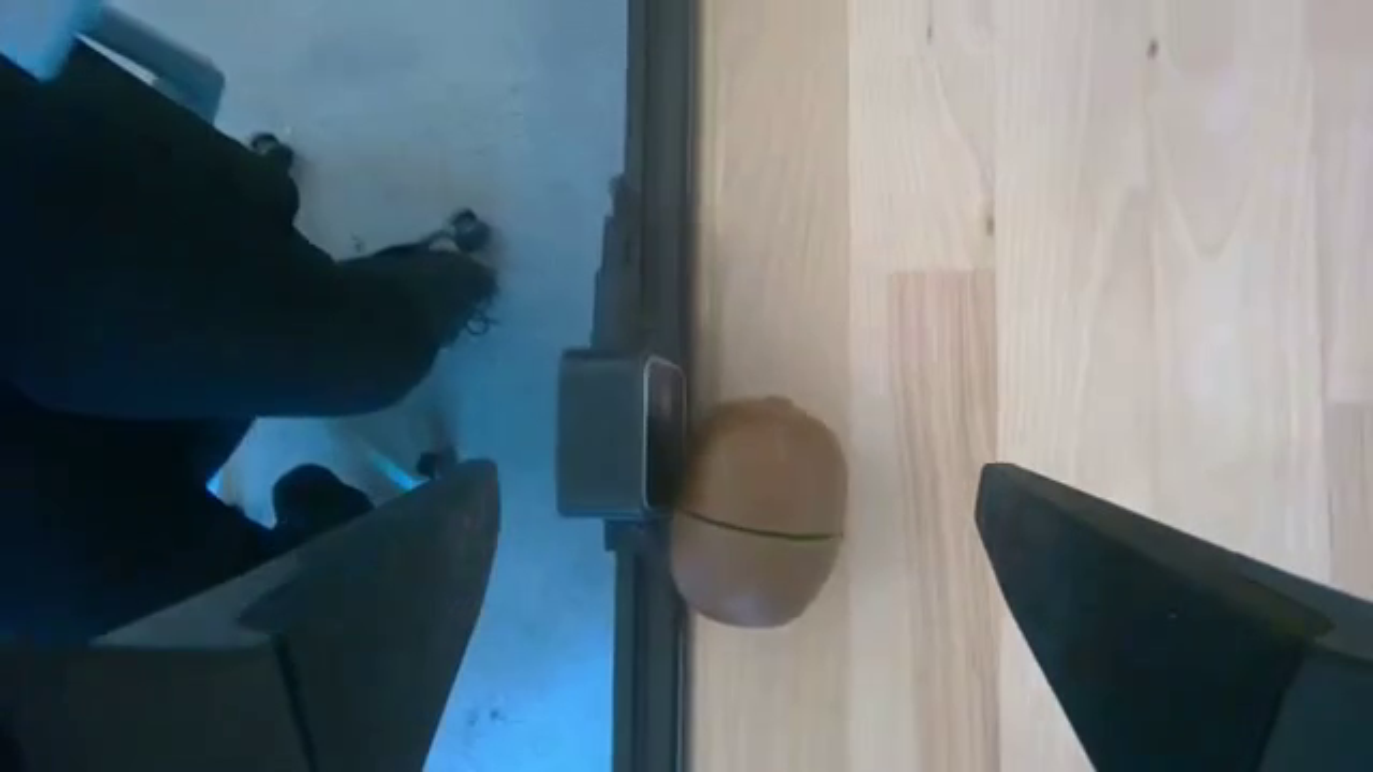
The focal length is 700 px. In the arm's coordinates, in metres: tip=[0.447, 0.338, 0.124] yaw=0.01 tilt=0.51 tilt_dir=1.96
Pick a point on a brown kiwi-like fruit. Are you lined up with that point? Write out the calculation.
Brown kiwi-like fruit: at (764, 485)
Spot straight below the gripper: (788, 489)
Offset right in the picture ~ -0.006 m
Offset up in the picture ~ 0.001 m
Picture right, in the arm's axes = (cos(yaw), sin(yaw)) = (cos(0.01), sin(0.01)) = (1.000, 0.010)
Picture up, in the arm's axes = (-sin(yaw), cos(yaw)) = (-0.010, 1.000)
Move = offset right * picture right + offset up * picture up = -0.006 * (1.000, 0.010) + 0.001 * (-0.010, 1.000) = (-0.006, 0.001) m
New position = tip + move = (0.447, 0.338) + (-0.006, 0.001) = (0.441, 0.339) m
Distance to move = sqrt((-0.006)**2 + 0.001**2) = 0.006 m
Lined up (within 0.02 m)? 0.006 < 0.02, so yes
